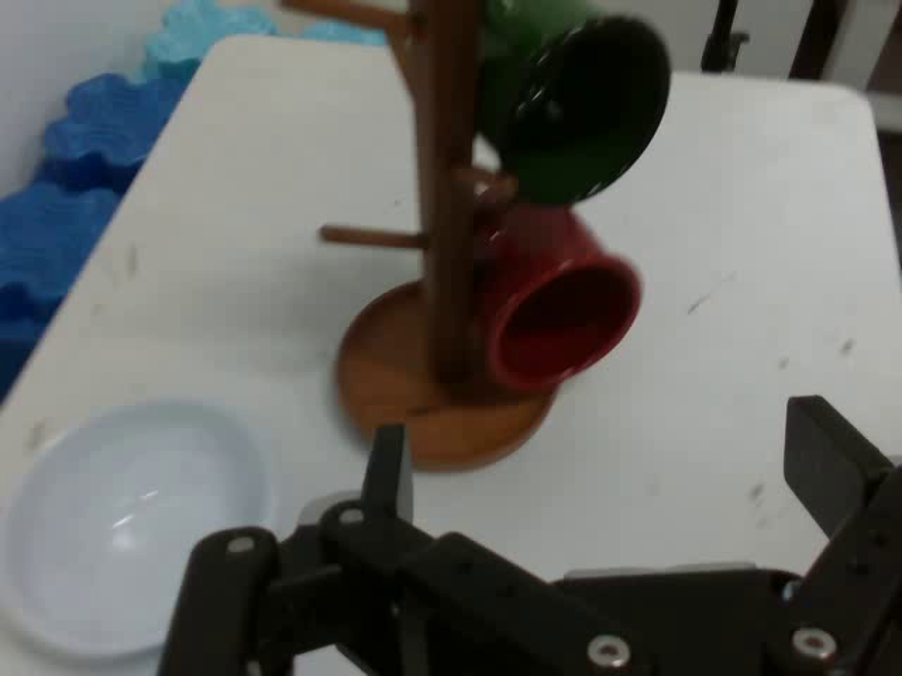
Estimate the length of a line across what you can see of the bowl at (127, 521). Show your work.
Actual size: about 15.6 cm
Edges: (33, 641), (213, 407)
Size in pixels = sqrt((213 - 33)^2 + (641 - 407)^2) = 295 px
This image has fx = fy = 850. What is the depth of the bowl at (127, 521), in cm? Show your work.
Depth = focal length * actual size / size in pixels = 850 * 15.6 / 295 = 44.9 cm
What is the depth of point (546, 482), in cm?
52.5
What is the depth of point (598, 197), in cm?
67.8
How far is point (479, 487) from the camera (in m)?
0.52
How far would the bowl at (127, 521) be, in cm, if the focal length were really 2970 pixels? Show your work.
Depth = focal length * actual size / size in pixels = 2970 * 15.6 / 295 = 157.1 cm
